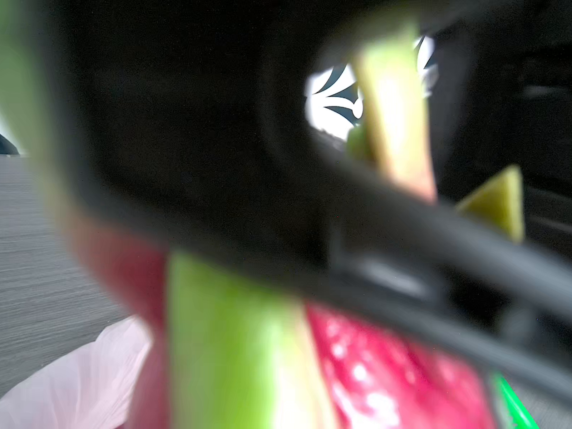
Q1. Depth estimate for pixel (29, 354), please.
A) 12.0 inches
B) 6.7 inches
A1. A

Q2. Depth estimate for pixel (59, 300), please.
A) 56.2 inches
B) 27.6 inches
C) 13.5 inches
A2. C

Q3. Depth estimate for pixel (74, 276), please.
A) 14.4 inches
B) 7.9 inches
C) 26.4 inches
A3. A

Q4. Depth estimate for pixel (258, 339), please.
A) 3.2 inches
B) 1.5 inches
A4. B

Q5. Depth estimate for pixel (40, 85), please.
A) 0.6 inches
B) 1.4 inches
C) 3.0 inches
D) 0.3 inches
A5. B

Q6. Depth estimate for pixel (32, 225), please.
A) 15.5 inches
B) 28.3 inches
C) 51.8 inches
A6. A

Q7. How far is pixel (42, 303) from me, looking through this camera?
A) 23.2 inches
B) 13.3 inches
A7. B

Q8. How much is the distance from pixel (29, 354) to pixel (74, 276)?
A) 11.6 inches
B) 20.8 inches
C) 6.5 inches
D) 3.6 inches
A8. D

